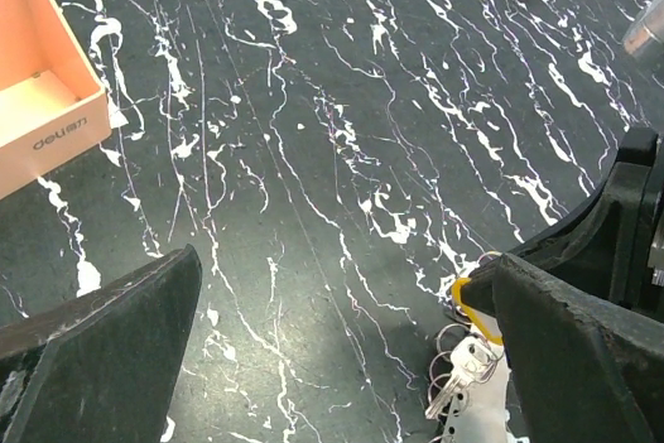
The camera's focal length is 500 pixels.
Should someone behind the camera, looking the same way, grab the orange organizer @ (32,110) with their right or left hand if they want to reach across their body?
right

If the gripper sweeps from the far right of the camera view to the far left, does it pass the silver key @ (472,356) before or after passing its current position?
before

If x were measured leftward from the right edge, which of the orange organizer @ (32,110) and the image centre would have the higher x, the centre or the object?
the object

